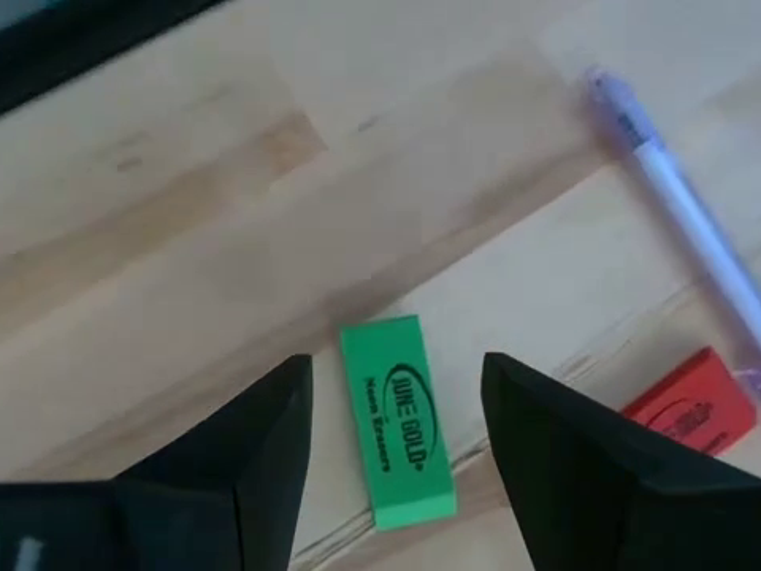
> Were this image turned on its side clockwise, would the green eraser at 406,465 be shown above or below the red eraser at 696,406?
Above.
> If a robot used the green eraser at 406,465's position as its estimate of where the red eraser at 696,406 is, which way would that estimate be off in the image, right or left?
Left.
